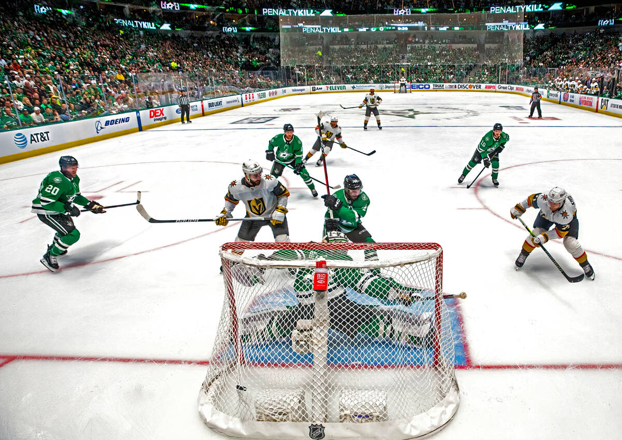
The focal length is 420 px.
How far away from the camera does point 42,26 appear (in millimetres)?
23453

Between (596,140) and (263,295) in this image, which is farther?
(596,140)

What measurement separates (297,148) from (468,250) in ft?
11.8

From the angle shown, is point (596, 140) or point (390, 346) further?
point (596, 140)

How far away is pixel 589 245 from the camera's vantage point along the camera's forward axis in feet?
16.9

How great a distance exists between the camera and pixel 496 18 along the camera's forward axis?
37.5 meters

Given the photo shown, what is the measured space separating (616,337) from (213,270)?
13.0 ft

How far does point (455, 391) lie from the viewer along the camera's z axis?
9.32ft

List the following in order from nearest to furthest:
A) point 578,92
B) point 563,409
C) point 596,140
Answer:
point 563,409, point 596,140, point 578,92

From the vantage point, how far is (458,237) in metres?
5.53

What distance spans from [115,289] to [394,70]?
35064 mm

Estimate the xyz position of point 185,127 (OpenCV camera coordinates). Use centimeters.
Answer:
(-520, -381, 1719)

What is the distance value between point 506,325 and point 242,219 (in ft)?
9.10

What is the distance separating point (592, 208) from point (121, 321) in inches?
266

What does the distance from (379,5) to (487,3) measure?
10.7 m

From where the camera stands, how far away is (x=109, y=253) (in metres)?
5.44

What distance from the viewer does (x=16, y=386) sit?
315cm

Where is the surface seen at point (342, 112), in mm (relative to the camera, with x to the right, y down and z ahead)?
(1592, -5432, 21078)

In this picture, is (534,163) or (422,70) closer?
(534,163)

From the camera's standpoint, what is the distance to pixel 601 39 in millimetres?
36469

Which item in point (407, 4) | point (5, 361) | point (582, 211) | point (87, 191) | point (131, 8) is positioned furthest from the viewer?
point (407, 4)

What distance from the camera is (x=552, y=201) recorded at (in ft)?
13.5

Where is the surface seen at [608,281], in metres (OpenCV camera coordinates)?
(3.08, 0.64, 4.30)
